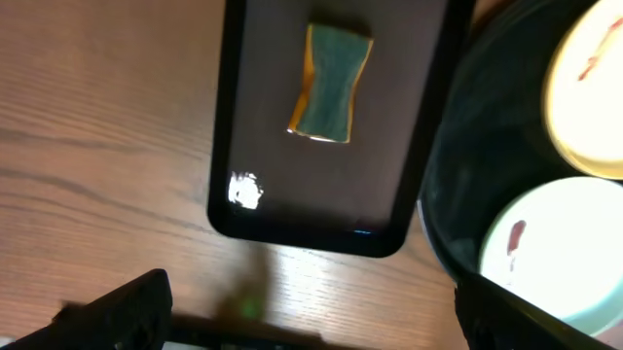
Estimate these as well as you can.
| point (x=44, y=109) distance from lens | 28.5cm |
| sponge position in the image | (x=331, y=83) |
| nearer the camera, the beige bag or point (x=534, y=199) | no beige bag visible |
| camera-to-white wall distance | not visible |
